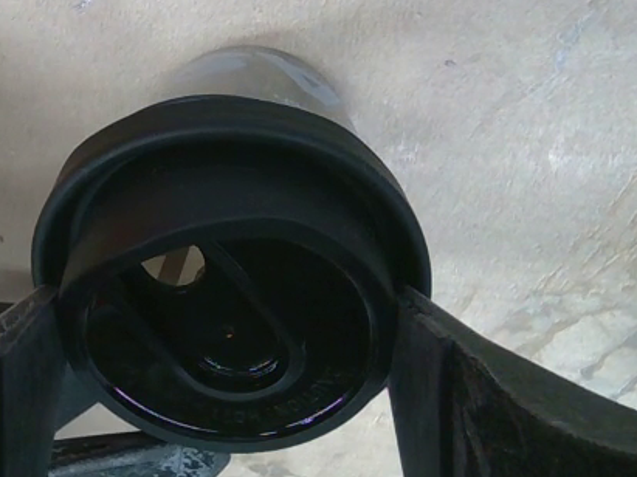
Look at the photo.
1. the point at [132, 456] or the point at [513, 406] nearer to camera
the point at [513, 406]
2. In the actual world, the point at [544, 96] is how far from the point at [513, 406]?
16.1 centimetres
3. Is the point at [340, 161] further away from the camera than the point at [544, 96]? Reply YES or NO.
NO
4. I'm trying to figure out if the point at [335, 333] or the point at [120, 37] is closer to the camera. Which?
the point at [335, 333]
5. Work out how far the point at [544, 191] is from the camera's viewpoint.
24.3 centimetres
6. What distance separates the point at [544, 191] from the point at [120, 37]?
15.2 centimetres
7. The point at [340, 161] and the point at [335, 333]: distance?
3.6 centimetres
